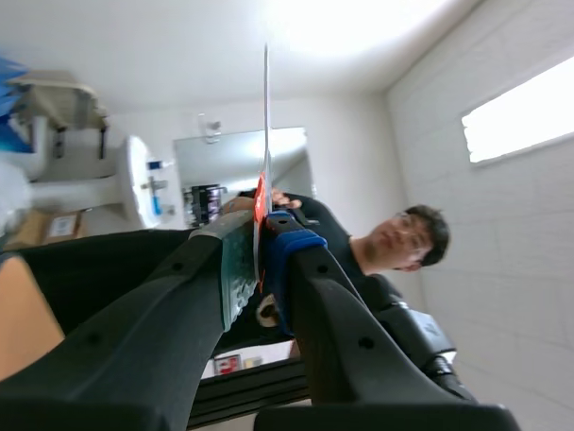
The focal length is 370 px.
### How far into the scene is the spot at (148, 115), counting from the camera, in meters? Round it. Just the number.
2.60

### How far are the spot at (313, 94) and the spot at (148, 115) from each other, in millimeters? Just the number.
1202

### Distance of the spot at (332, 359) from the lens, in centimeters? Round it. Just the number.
7

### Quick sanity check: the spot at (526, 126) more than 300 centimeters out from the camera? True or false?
False.

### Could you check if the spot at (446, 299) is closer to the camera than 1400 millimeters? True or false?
False.

